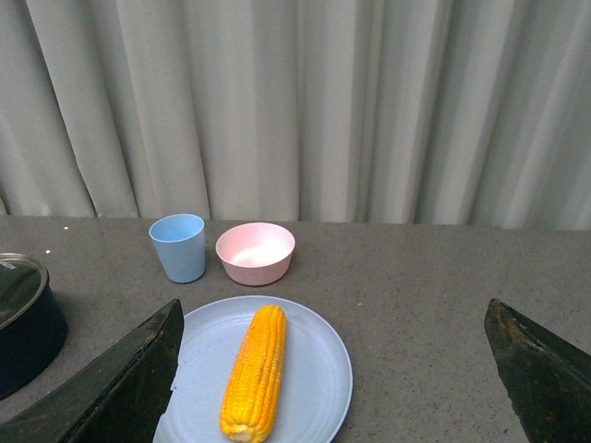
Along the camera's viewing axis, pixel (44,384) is 40.6 centimetres out.
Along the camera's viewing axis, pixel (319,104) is 61.3 centimetres out.
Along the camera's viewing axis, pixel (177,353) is 9.6 centimetres out.
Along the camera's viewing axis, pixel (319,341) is 43.2 centimetres out.
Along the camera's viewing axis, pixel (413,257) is 60.7 centimetres out.
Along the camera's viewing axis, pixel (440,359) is 42.5 centimetres out.
